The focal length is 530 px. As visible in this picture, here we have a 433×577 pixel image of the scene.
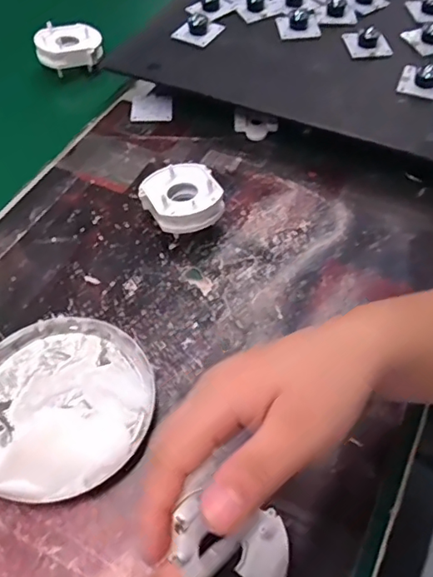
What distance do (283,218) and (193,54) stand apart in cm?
22.0

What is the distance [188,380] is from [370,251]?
18.9 cm

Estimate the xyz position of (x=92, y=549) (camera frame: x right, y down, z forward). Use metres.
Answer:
(-0.073, 0.154, 0.315)

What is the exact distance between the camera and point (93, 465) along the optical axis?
0.332m

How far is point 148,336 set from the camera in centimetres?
40.1

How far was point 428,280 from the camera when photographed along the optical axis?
0.419m

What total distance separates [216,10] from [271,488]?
566 millimetres

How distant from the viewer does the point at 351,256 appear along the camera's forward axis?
17.33 inches

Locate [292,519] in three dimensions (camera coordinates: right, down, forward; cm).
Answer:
(4.6, 14.1, 32.3)

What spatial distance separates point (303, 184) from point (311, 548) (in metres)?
0.309

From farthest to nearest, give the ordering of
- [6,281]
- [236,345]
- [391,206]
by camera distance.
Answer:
[391,206] → [6,281] → [236,345]

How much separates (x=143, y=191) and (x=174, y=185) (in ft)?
0.092

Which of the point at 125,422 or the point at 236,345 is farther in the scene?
the point at 236,345

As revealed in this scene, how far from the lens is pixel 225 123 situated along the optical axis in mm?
546

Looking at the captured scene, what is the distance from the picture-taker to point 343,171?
49.6cm

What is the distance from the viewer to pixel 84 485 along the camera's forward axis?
0.327m

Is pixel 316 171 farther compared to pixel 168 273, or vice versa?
pixel 316 171

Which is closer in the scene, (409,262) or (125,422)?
(125,422)

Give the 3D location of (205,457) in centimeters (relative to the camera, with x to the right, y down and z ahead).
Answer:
(-0.5, 6.9, 21.6)

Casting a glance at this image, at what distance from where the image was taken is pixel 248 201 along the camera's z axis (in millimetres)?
483

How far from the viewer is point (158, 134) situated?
21.35 inches

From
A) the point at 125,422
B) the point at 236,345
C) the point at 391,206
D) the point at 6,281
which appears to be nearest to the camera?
the point at 125,422

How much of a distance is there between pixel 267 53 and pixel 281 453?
46.0 cm
